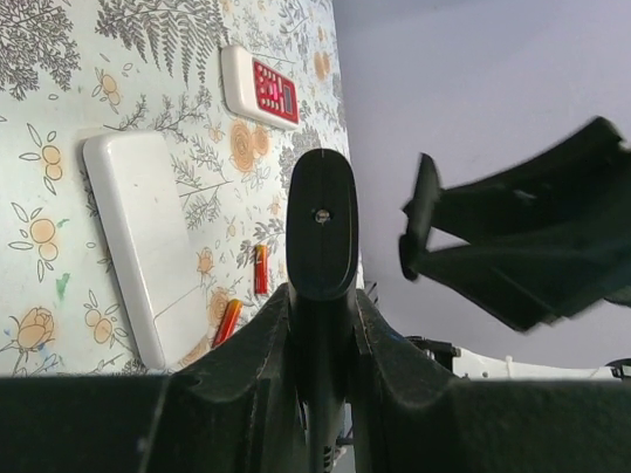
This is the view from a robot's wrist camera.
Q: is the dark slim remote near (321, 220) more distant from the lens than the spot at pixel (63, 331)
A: no
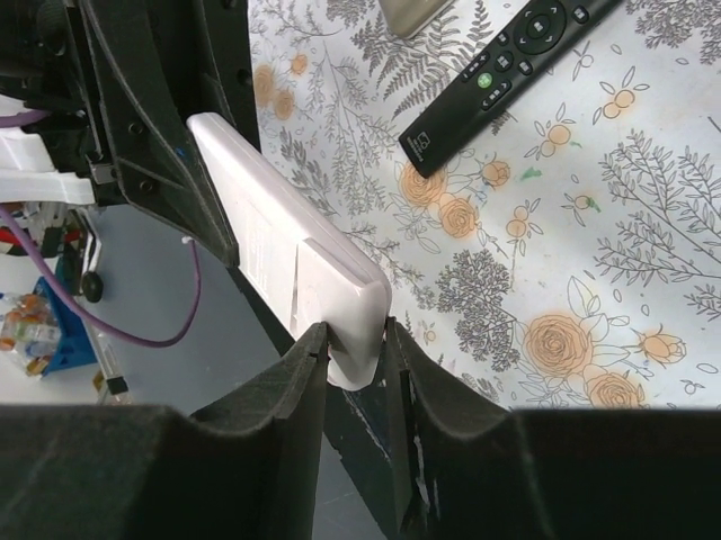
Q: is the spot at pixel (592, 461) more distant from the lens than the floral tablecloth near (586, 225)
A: no
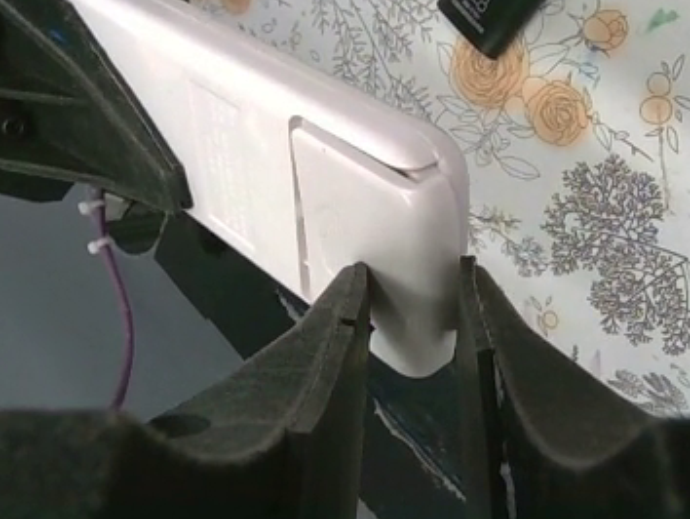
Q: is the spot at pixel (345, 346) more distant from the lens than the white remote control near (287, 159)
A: no
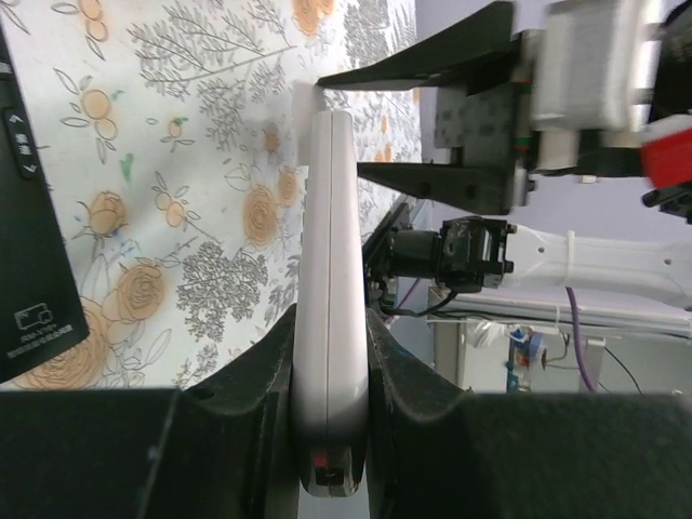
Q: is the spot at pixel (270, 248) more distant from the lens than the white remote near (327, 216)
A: yes
